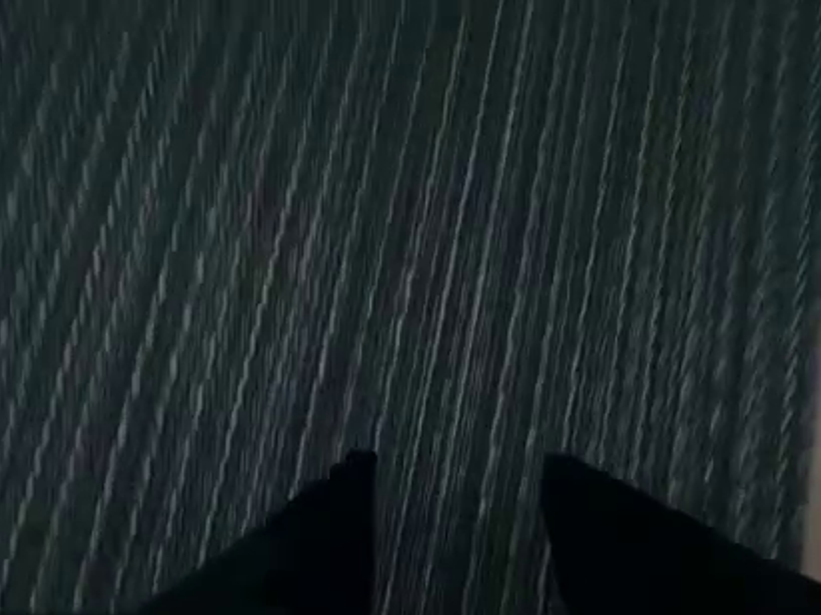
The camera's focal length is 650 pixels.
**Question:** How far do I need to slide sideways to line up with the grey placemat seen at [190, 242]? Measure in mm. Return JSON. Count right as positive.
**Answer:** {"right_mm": -54}

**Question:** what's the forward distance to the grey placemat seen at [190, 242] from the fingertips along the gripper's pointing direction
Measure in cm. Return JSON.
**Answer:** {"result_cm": 4.1}

